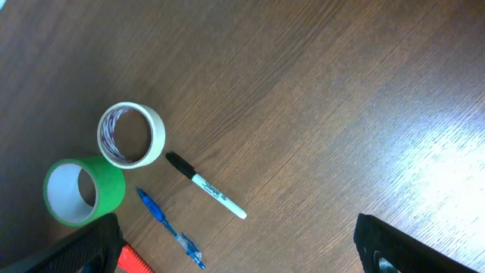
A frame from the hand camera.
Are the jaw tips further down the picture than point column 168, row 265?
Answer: No
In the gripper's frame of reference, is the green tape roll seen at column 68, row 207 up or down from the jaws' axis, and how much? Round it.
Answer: 16 centimetres down
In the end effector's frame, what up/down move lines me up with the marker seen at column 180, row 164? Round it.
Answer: 10 centimetres down
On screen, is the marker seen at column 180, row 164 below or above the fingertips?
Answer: Above
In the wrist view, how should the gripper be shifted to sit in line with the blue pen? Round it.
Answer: 7 centimetres to the left, 22 centimetres down
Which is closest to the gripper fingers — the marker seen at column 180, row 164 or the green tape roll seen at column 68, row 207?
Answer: The marker
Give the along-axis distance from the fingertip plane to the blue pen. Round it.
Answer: 17 centimetres
